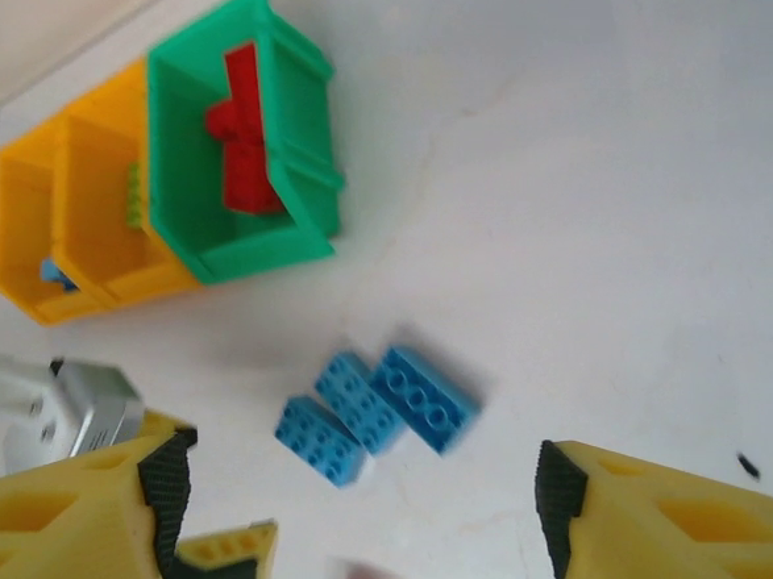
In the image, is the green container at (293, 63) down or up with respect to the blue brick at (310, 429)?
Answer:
up
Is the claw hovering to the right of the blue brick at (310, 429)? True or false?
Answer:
true
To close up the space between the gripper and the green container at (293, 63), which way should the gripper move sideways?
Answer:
left
